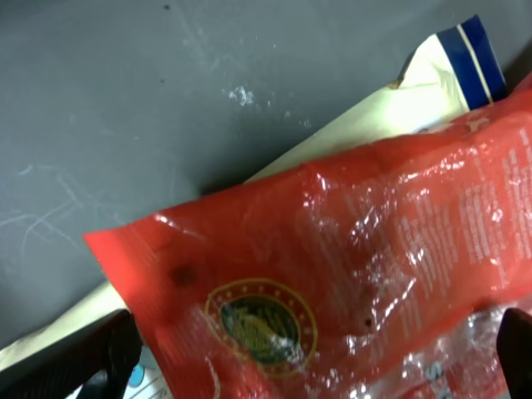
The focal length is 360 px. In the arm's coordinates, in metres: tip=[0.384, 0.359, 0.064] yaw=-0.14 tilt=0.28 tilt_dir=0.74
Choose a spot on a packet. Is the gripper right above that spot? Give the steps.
Packet: at (307, 278)
Going straight down, the gripper lands at: (315, 327)
Offset right in the picture: about -0.004 m
Offset up in the picture: about 0.018 m
Picture right, in the arm's axes = (cos(yaw), sin(yaw)) = (cos(-0.14), sin(-0.14)) = (0.990, -0.140)
Picture up, in the arm's axes = (-sin(yaw), cos(yaw)) = (0.140, 0.990)
Move = offset right * picture right + offset up * picture up = -0.004 * (0.990, -0.140) + 0.018 * (0.140, 0.990) = (-0.001, 0.018) m
Goal = tip + move = (0.384, 0.359) + (-0.001, 0.018) = (0.383, 0.377) m
Length of the move = sqrt((-0.001)^2 + 0.018^2) = 0.018 m
Lined up (within 0.02 m)? 0.018 < 0.02, so yes
